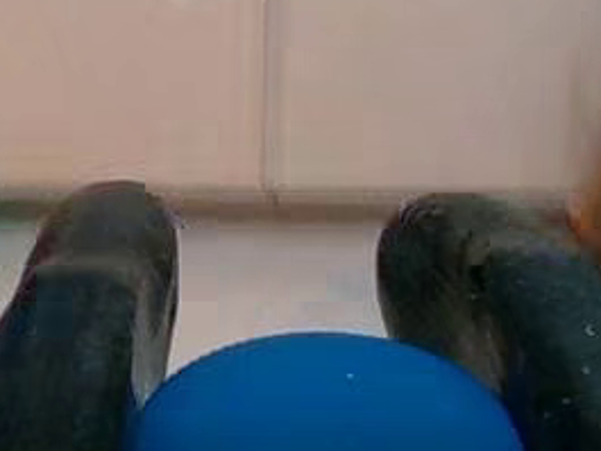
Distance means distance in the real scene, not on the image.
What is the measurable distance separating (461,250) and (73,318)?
3.5cm

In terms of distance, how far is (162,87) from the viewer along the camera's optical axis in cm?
82.3

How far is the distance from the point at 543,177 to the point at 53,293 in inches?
35.45

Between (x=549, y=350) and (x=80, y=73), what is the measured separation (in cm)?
78.3

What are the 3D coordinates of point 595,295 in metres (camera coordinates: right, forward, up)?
(0.023, 0.075, -0.005)

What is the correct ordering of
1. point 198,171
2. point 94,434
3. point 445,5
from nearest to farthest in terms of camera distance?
1. point 94,434
2. point 445,5
3. point 198,171

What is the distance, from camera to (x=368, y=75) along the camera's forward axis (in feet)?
2.659

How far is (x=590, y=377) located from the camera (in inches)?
2.67

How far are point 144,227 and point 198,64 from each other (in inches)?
28.74

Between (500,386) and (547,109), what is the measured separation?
2.658 feet

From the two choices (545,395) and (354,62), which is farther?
(354,62)

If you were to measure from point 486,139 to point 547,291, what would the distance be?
828 millimetres

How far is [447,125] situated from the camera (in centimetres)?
86.7

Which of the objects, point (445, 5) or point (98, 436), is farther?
point (445, 5)

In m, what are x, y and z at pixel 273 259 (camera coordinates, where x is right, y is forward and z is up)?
(-0.030, 0.960, -0.034)

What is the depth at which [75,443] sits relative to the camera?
0.061 metres

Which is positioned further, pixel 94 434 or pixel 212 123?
pixel 212 123

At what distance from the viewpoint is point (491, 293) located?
0.255ft

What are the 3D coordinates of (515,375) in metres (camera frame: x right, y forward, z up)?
(0.016, 0.073, -0.011)

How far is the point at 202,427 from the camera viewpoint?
67 mm

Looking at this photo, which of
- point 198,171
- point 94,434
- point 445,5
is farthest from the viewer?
point 198,171

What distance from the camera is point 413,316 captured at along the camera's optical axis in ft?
0.308

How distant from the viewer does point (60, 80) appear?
0.814 metres
